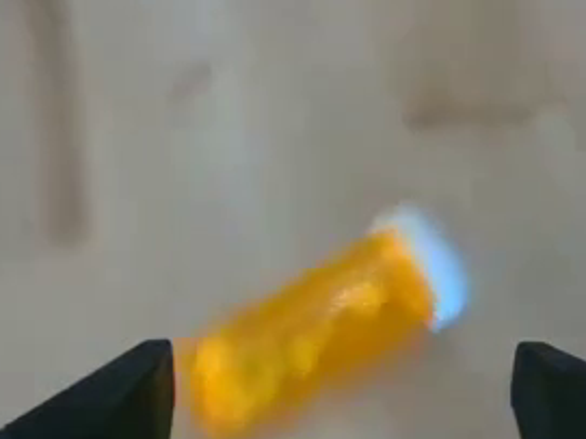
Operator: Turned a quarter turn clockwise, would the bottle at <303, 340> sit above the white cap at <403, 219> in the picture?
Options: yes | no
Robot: yes
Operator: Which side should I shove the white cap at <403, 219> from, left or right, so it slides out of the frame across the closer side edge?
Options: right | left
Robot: left
